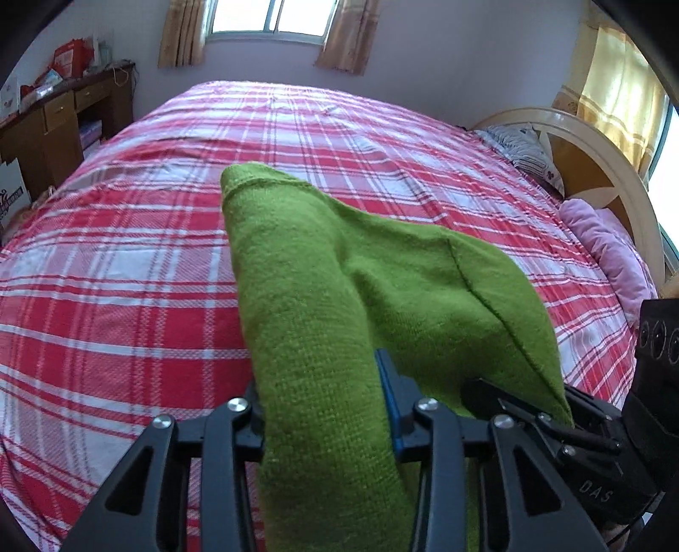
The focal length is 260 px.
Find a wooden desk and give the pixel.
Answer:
(55, 123)

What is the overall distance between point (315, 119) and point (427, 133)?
1.524ft

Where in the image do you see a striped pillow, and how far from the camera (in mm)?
(526, 153), 945 mm

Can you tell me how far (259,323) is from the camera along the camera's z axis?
95 mm

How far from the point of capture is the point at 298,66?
1451 mm

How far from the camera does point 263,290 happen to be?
10.1cm

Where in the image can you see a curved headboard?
(598, 158)

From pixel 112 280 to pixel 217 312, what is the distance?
10.8 centimetres

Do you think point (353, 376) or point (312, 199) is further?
point (312, 199)

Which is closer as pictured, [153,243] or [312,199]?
[312,199]

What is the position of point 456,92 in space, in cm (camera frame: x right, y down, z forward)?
(115.2, -181.5, 167.2)

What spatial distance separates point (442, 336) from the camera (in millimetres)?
128

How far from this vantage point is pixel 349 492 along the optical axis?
2.41 inches

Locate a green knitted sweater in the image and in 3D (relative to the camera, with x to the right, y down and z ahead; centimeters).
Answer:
(403, 276), at (4.5, -0.8, 15.7)

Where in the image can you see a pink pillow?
(607,246)

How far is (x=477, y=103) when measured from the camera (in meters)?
1.549

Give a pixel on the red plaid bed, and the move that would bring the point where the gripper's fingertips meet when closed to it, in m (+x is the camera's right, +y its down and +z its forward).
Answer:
(127,276), offset (-0.173, -0.046, 0.042)

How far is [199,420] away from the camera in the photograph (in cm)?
7.4

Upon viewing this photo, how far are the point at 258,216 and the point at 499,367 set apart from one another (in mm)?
151

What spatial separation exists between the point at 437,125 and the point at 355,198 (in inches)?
45.45

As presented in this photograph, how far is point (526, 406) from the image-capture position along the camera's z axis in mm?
90

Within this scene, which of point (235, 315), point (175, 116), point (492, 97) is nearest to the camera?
point (235, 315)

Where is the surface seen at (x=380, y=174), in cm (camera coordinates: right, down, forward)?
(8.2, -19.2, 39.9)
